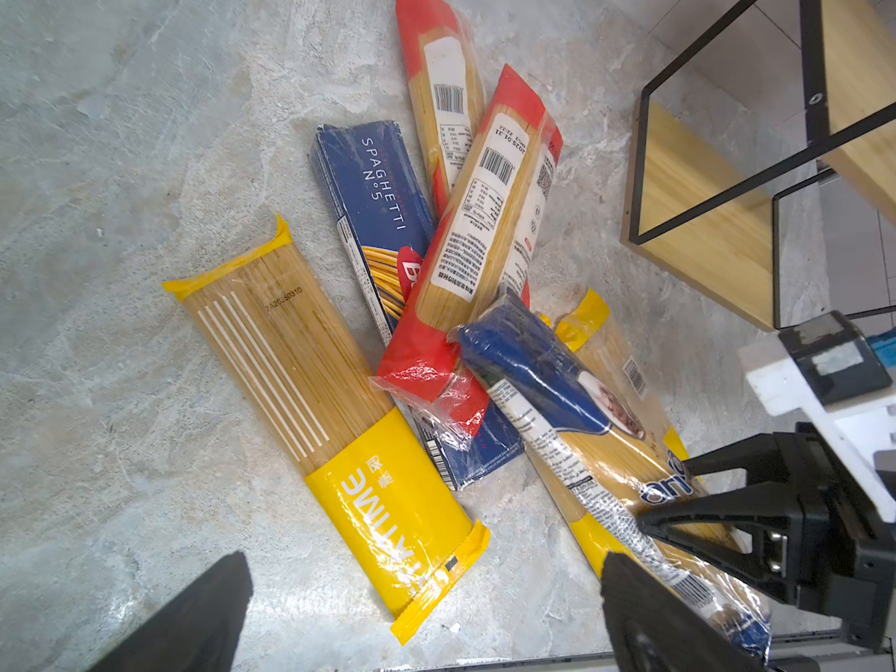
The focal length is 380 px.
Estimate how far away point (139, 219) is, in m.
0.241
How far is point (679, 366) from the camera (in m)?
0.440
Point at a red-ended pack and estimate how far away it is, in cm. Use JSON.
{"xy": [490, 222], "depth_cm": 28.8}
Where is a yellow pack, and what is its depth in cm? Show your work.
Location: (273, 327)
Opposite edges: (229, 262), (447, 591)
Apparent size = sqrt((447 - 229)^2 + (591 - 262)^2) = 395 px
True size: about 25.1 cm
Distance = focal length * true size / apparent size = 380 * 25.1 / 395 = 24.1 cm
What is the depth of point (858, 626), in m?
0.187
